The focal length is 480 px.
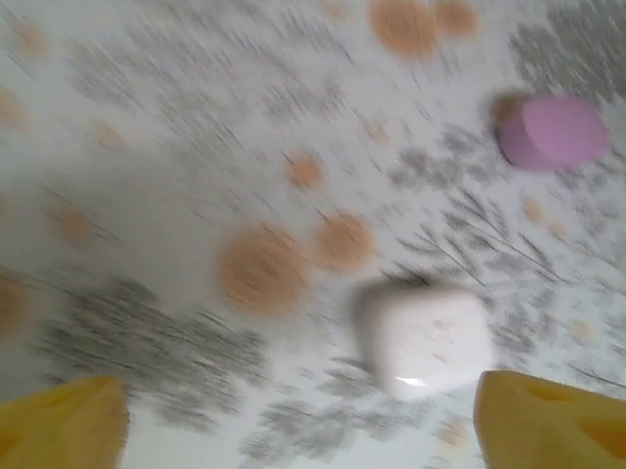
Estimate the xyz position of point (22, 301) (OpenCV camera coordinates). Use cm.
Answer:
(-10.7, 2.5, 17.1)

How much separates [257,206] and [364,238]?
0.053 metres

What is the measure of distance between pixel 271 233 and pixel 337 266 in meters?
0.034

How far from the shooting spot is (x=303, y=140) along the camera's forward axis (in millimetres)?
232

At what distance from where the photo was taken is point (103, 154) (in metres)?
0.197

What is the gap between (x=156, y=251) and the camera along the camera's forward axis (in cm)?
19.3

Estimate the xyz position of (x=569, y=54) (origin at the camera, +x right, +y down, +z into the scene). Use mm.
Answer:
(172, -121, 324)

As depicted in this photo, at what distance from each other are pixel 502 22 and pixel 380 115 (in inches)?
5.07

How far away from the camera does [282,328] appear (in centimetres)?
20.3

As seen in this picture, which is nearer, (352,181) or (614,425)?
(614,425)

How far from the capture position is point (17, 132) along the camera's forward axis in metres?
0.187

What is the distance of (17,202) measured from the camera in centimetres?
18.0

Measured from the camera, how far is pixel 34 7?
20.4cm

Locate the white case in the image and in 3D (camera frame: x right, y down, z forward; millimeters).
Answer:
(424, 337), at (47, 43, 205)

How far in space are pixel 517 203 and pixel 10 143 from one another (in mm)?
251

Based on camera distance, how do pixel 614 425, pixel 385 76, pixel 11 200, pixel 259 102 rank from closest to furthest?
1. pixel 614 425
2. pixel 11 200
3. pixel 259 102
4. pixel 385 76

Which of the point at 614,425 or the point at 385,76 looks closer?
the point at 614,425

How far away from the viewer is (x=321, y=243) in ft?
0.722
